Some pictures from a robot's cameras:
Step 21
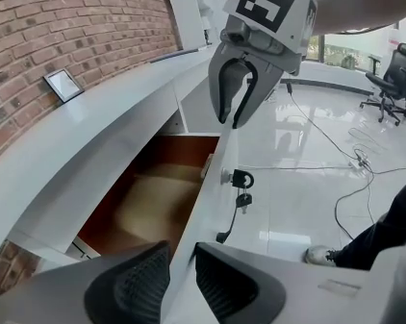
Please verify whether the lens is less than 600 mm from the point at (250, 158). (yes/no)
No.
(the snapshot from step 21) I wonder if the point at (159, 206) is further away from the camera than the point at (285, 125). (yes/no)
No.
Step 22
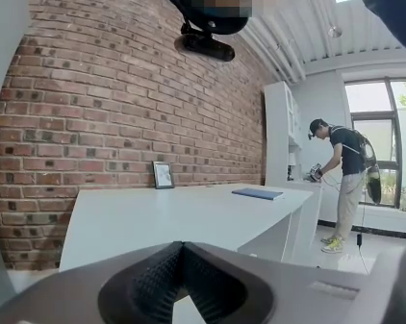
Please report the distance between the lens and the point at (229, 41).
1293 mm.
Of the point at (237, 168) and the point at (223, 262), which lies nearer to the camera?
The point at (223, 262).
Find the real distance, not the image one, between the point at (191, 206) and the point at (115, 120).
526 mm.
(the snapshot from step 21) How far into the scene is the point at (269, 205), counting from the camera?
756 mm.
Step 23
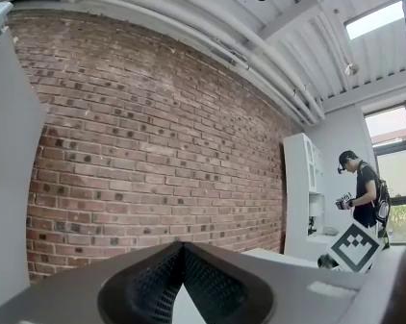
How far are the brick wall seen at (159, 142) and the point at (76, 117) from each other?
475 mm.
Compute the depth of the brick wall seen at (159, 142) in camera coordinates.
816 mm.
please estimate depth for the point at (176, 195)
818 mm.
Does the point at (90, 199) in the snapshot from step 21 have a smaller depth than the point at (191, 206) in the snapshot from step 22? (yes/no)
Yes.
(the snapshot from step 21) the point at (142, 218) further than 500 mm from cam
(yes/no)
No.
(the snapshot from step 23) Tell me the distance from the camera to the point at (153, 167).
768 mm.
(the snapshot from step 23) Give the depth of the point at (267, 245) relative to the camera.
1275 mm.
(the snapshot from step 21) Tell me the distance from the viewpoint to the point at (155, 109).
217 mm.
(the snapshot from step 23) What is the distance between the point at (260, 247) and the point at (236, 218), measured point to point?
469 mm.
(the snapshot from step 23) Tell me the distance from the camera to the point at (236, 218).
1069 mm.
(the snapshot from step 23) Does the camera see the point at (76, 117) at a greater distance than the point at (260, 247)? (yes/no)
No.
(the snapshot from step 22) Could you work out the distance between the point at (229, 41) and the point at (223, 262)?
1809 mm.
